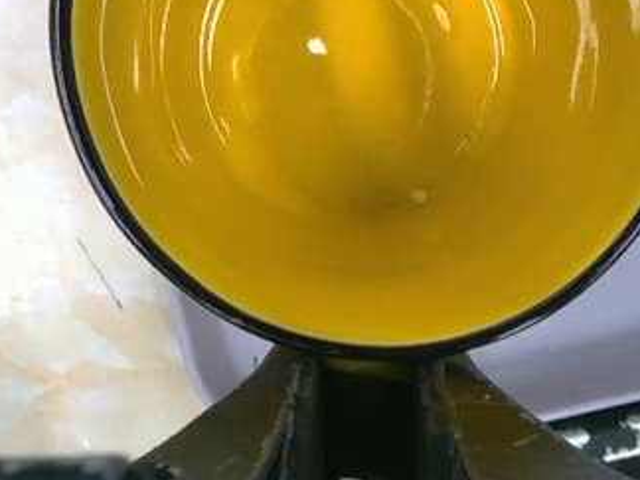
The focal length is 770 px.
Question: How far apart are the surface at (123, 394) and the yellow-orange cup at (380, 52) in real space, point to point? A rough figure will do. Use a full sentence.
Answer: The distance from the surface at (123, 394) to the yellow-orange cup at (380, 52) is 11 cm.

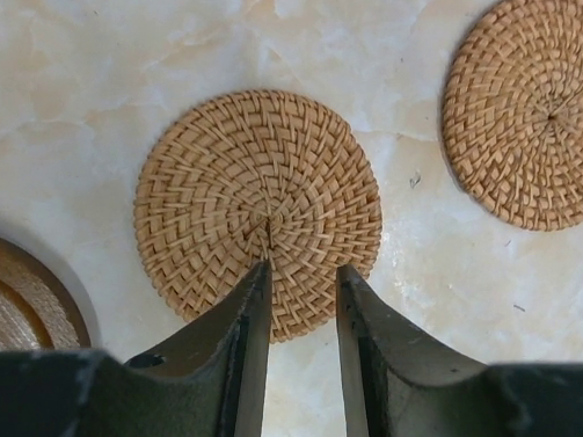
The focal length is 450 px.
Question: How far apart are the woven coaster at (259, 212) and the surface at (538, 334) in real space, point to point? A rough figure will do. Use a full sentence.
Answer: The distance from the woven coaster at (259, 212) to the surface at (538, 334) is 15 cm.

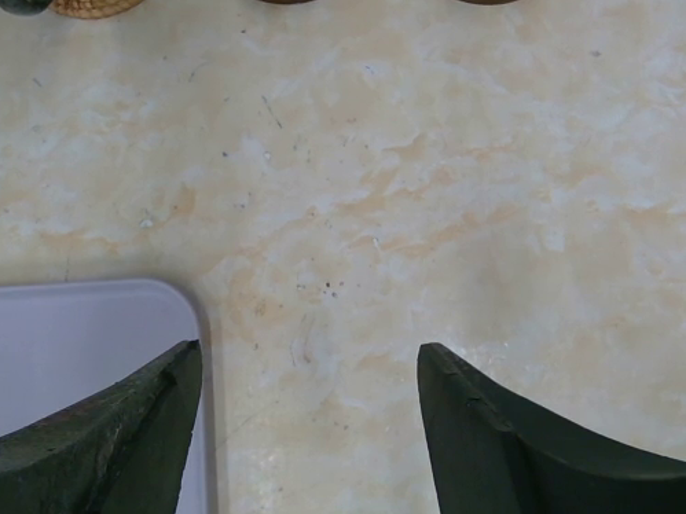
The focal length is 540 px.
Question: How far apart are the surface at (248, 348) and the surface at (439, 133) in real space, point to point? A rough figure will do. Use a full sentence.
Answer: The distance from the surface at (248, 348) to the surface at (439, 133) is 17 cm.

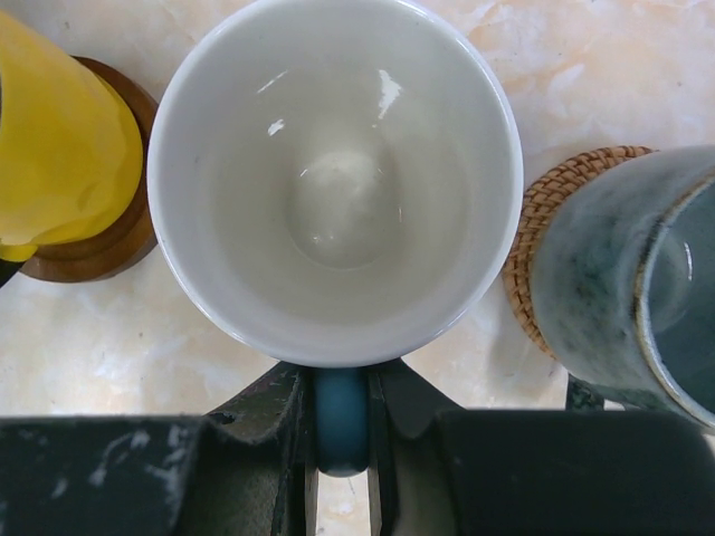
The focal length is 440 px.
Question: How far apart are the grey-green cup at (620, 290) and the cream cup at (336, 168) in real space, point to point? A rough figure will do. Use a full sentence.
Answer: The distance from the grey-green cup at (620, 290) to the cream cup at (336, 168) is 9 cm.

